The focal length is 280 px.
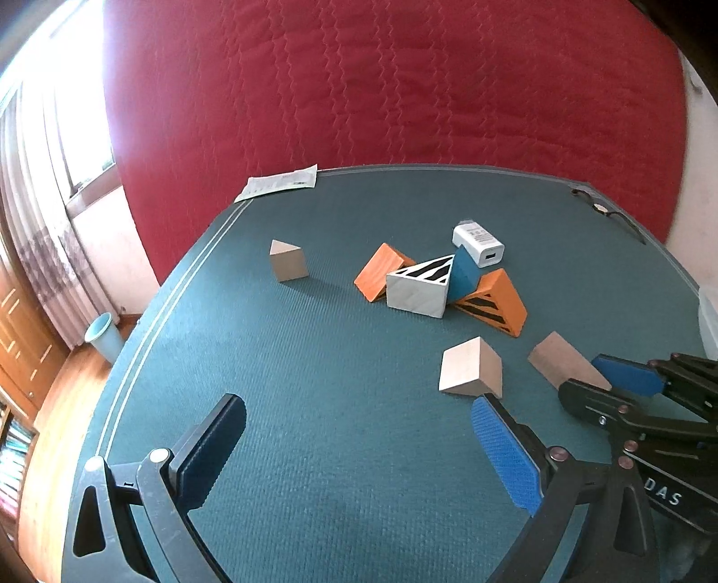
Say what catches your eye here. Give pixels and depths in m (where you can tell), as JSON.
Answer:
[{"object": "blue bin", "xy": [106, 337]}, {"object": "orange striped wedge", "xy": [494, 303], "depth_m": 0.159}, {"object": "plain wedge", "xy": [288, 260], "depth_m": 0.223}, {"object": "white striped wedge", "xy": [420, 287], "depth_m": 0.174}, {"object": "red quilted mattress", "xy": [404, 90], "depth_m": 0.390}, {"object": "blue wedge", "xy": [465, 276], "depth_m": 0.169}]

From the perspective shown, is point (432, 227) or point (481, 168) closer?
point (432, 227)

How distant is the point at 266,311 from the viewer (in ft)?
0.67

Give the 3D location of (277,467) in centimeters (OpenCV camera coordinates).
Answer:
(-4.2, 7.7, 11.9)

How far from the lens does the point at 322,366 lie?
0.536ft

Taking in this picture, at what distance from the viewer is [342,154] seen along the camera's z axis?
48.4 centimetres

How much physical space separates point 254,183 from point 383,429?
506 mm

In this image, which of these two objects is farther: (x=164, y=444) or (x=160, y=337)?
(x=160, y=337)

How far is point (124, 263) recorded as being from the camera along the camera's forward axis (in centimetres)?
107.1

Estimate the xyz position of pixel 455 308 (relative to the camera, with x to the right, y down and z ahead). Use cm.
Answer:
(6.7, -0.3, 18.8)

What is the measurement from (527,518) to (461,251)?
0.16m

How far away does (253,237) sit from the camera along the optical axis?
305 millimetres

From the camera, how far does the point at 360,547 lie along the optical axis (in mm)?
88

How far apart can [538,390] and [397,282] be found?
11.1 centimetres

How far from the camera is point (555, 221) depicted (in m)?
0.28

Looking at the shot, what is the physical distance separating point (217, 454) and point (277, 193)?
17.20 inches

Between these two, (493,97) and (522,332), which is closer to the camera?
(522,332)

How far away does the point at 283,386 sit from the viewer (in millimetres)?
155
